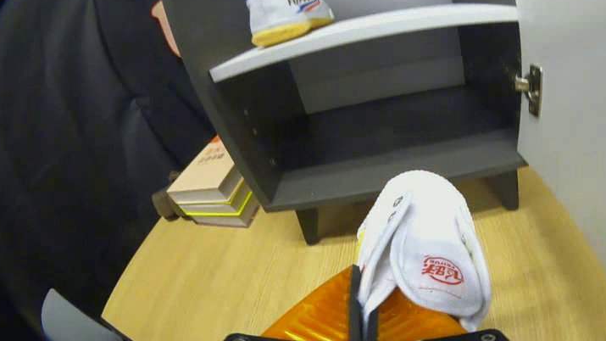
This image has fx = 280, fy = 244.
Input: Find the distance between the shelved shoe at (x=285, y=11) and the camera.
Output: That's 23.2 centimetres.
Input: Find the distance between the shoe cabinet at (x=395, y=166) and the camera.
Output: That's 33.9 centimetres.
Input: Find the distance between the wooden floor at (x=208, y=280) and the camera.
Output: That's 44.5 centimetres.
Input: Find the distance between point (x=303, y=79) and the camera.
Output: That's 52.8 centimetres.
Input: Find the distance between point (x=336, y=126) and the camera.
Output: That's 49.4 centimetres.
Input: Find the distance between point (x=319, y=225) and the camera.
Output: That's 47.2 centimetres.
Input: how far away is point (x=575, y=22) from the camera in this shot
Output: 9.0 centimetres, roughly.
